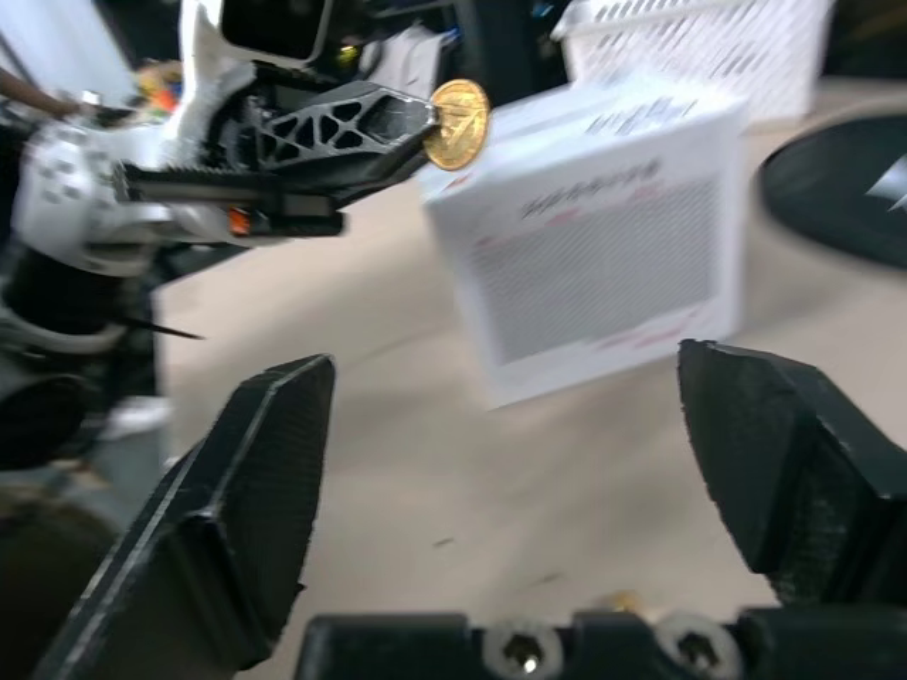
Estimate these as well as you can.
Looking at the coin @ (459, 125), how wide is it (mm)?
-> 15 millimetres
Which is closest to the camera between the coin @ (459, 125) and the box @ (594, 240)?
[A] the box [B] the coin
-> B
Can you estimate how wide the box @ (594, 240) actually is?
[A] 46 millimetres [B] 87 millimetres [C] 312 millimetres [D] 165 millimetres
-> D
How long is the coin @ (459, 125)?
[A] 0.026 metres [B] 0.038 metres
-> A
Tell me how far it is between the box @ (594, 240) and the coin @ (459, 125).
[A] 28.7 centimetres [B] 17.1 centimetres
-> B
